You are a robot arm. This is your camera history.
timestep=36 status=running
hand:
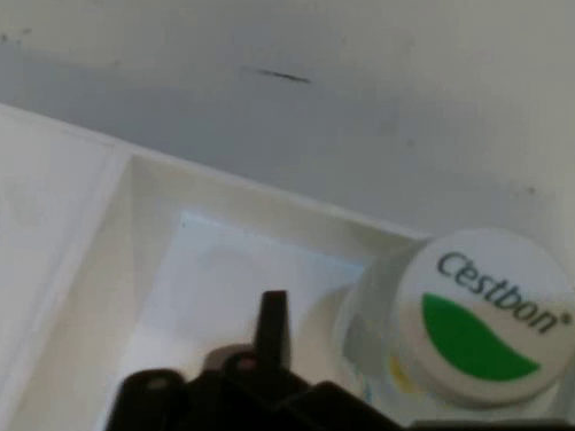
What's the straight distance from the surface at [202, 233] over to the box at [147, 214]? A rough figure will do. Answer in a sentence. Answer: The distance from the surface at [202, 233] to the box at [147, 214] is 42 mm.
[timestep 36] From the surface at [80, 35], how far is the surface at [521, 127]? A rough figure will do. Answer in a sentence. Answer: Measured point to point, the surface at [80, 35] and the surface at [521, 127] are 236 mm apart.
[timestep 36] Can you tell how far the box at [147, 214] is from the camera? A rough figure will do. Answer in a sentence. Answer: Measured from the camera, the box at [147, 214] is 297 mm away.
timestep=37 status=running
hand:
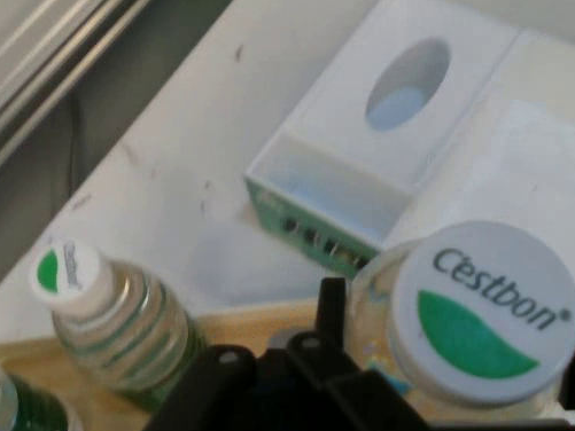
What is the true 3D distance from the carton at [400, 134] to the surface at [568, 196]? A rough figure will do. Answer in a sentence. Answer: The estimated distance from the surface at [568, 196] to the carton at [400, 134] is 140 mm.
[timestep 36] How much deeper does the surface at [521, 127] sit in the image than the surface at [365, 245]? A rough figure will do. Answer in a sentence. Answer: The additional distance from the camera to the surface at [521, 127], beyond the surface at [365, 245], is 51 mm.
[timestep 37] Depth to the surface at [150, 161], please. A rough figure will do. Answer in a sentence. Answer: The surface at [150, 161] has a depth from the camera of 569 mm.
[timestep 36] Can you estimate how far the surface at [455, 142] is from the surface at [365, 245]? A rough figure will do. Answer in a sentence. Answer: In the real scene, the surface at [365, 245] and the surface at [455, 142] are separated by 87 mm, point to point.
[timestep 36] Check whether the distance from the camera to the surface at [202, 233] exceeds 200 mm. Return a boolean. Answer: true
